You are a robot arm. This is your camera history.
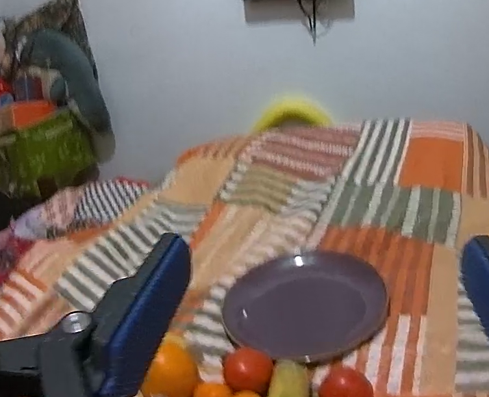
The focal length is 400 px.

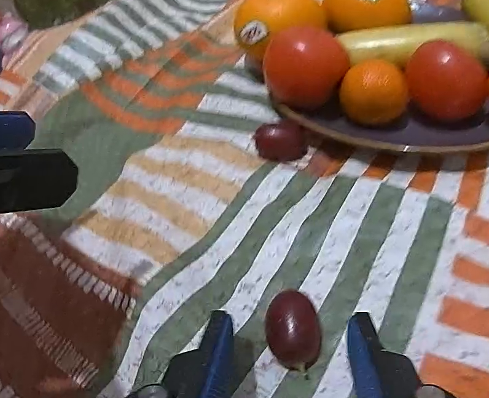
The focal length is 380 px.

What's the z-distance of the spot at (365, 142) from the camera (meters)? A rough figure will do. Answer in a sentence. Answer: The distance between the lens and the spot at (365, 142) is 0.2 m.
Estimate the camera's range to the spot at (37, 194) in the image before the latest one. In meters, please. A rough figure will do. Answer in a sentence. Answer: Measured from the camera, the spot at (37, 194) in the image before the latest one is 1.4 m away.
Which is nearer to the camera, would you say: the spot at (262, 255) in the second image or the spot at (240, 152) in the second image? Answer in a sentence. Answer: Of the two, the spot at (262, 255) in the second image and the spot at (240, 152) in the second image, the one nearest the camera is the spot at (262, 255) in the second image.
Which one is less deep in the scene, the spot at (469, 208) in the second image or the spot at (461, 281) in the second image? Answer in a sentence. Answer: Of the two, the spot at (469, 208) in the second image and the spot at (461, 281) in the second image, the one nearest the camera is the spot at (461, 281) in the second image.
